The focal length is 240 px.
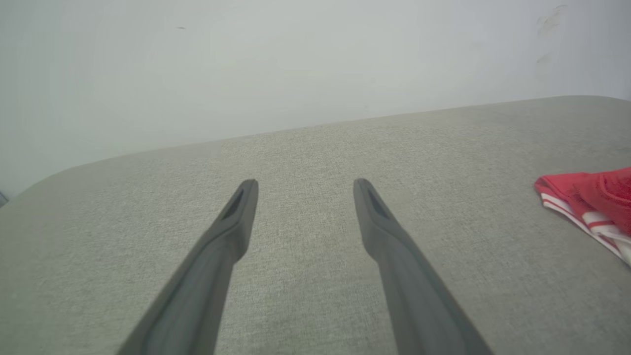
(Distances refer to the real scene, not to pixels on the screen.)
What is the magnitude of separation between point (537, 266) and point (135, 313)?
11.43 inches

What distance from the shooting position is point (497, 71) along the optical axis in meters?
0.595

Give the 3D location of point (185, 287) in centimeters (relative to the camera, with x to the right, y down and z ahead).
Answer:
(-3.5, 3.1, 6.2)

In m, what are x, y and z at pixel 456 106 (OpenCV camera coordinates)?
(0.376, -0.171, 0.635)

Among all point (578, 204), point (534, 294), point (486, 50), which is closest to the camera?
point (534, 294)

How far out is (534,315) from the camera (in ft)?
0.469

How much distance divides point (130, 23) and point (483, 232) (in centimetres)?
63.8

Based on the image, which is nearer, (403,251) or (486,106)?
(403,251)

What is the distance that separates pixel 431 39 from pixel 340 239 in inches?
21.38

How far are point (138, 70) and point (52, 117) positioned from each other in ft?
0.808

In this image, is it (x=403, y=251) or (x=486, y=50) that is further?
(x=486, y=50)

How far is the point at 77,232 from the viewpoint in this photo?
0.235 metres

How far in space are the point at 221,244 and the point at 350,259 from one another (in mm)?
130

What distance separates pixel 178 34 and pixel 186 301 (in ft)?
1.807

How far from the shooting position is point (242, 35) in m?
0.474

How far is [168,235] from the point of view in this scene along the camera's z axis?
0.220 metres

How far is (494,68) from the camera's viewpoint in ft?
1.939

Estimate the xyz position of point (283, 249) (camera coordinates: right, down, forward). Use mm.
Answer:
(-26, 65, 197)

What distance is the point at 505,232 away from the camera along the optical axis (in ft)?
0.626

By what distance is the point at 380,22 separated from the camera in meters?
0.498

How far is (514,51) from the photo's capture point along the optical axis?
57.2cm

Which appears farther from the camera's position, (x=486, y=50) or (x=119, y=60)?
(x=486, y=50)

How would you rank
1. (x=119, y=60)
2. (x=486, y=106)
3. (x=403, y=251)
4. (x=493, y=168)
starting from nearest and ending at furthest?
(x=403, y=251) → (x=493, y=168) → (x=486, y=106) → (x=119, y=60)
